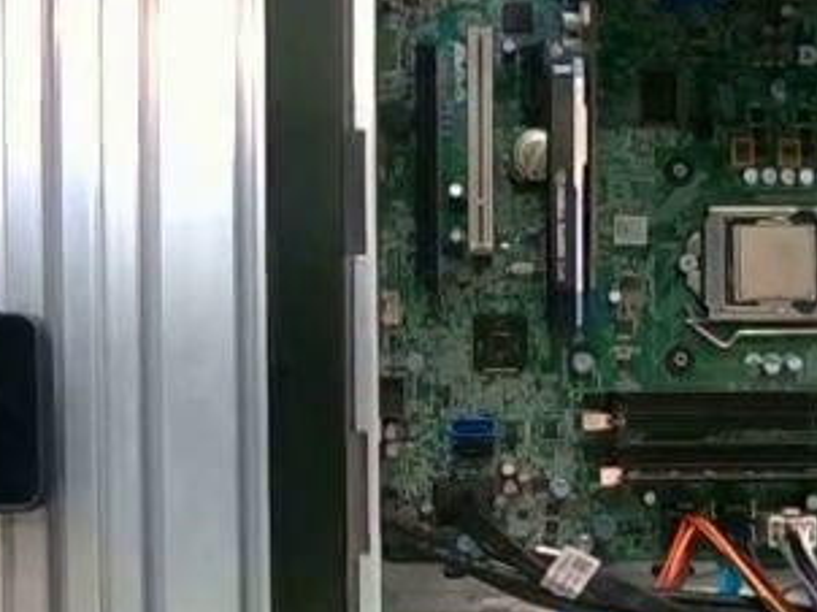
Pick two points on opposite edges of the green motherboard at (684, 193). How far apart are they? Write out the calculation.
Real size ~ 19.6 cm
Opposite edges: (684, 12), (684, 507)
Apparent size = 507 - 12 = 495 px
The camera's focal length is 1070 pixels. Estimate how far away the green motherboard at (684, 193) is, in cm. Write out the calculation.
Distance from the camera = focal length * real size / apparent size = 1070 * 19.6 / 495 = 42.4 cm
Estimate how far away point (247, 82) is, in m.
0.43
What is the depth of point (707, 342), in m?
0.42
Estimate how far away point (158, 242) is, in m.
0.43
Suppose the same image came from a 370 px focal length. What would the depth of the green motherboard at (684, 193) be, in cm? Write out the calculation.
Distance from the camera = focal length * real size / apparent size = 370 * 19.6 / 495 = 14.7 cm
